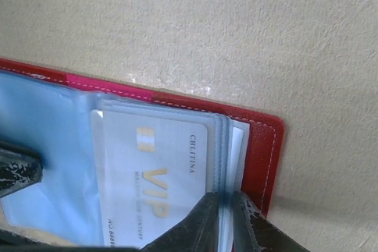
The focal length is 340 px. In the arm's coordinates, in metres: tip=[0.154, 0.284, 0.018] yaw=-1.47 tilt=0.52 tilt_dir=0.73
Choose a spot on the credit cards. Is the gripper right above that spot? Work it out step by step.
Credit cards: pixel (152, 177)
Where the gripper would land: (231, 190)
Error right in the image ≈ -0.036 m
Error up in the image ≈ 0.006 m
Image right, in the arm's axes = (cos(yaw), sin(yaw)) = (cos(-1.47), sin(-1.47)) = (0.101, -0.995)
Image up, in the arm's axes = (-sin(yaw), cos(yaw)) = (0.995, 0.101)
Move = error right × image right + error up × image up = -0.036 × (0.101, -0.995) + 0.006 × (0.995, 0.101) = (0.002, 0.036) m
Goal = tip + move = (0.154, 0.284) + (0.002, 0.036) = (0.156, 0.320) m
Length of the move = √(0.002² + 0.036²) = 0.036 m
Lined up (within 0.02 m)? 0.036 ≥ 0.02, so no
